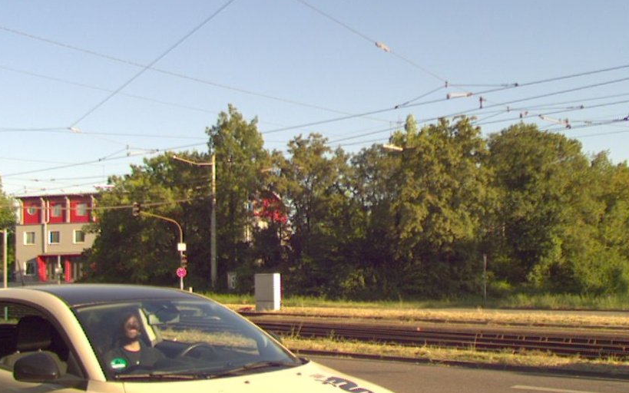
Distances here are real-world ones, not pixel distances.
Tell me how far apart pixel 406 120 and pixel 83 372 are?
4679 centimetres

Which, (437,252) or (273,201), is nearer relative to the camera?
(437,252)

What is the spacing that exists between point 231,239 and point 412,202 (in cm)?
1858

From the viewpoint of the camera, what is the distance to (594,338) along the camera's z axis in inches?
766

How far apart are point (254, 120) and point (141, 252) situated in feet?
45.8

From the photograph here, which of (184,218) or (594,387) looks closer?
(594,387)

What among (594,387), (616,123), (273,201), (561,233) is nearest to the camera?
(594,387)

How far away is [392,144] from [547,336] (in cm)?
3047

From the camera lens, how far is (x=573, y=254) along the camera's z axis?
4990 cm

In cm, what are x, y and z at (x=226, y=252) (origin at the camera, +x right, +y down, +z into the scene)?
(-708, 436, 6155)

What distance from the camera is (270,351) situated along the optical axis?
467 centimetres

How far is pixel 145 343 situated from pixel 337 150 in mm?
56079

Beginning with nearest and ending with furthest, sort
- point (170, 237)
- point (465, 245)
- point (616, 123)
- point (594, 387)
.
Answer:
point (594, 387), point (616, 123), point (465, 245), point (170, 237)

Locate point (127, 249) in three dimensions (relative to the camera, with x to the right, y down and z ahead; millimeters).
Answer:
(-16917, 4682, 68769)

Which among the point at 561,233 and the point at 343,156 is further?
the point at 343,156

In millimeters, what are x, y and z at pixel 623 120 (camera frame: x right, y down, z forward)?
(8135, -1921, 20710)

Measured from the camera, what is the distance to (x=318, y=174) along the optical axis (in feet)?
178

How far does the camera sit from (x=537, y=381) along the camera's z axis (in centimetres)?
1083

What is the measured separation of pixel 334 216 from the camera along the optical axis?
197ft

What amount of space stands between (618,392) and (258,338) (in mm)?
6964

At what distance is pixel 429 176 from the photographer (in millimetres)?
46542

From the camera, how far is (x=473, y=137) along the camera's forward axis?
46687mm

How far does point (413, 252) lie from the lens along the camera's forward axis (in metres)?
51.6
